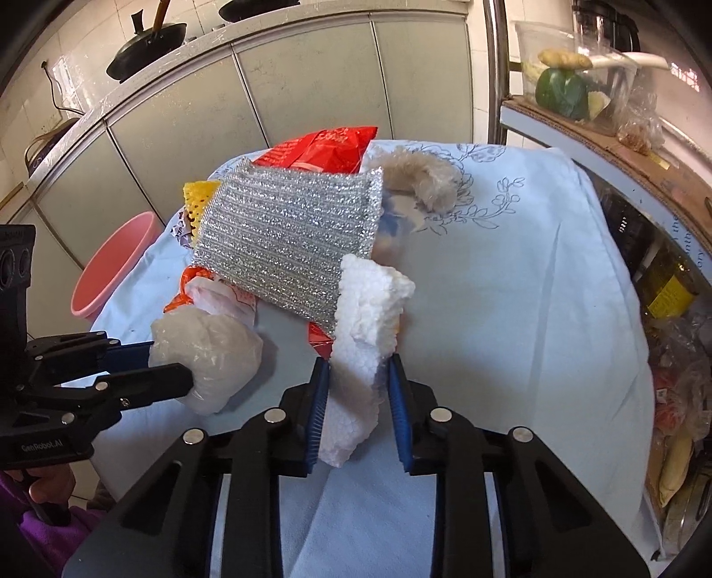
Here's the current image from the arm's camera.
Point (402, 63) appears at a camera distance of 62.0 cm.
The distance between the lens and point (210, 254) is 16.9 cm.
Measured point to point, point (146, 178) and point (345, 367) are 82.3 cm apart.
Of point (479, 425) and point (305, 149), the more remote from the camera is point (305, 149).
